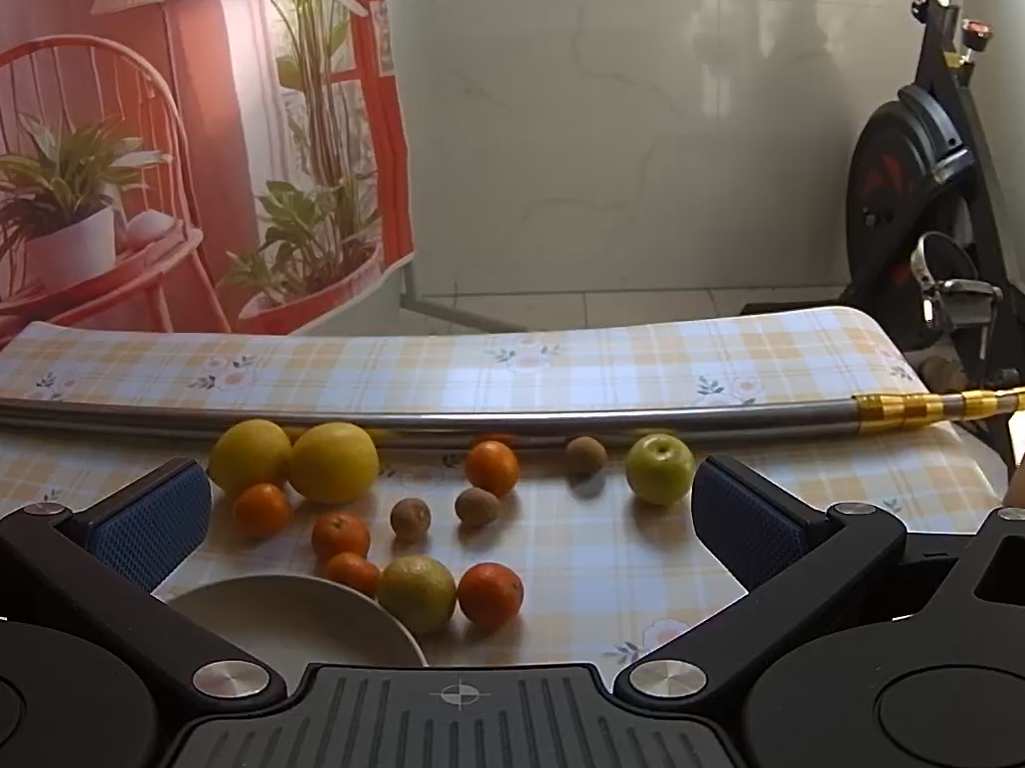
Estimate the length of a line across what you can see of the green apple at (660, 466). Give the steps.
Actual size ≈ 4.9 cm
Edges: (660, 433), (660, 506)
Size in pixels = 506 - 433 = 73 px
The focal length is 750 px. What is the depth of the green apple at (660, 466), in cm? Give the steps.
Depth = focal length · actual size / size in pixels = 750 · 4.9 / 73 = 50.3 cm
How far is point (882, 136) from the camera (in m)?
1.245
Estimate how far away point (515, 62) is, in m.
1.503
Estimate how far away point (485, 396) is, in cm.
61.3
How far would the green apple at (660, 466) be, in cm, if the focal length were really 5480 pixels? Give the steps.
Depth = focal length · actual size / size in pixels = 5480 · 4.9 / 73 = 367.8 cm
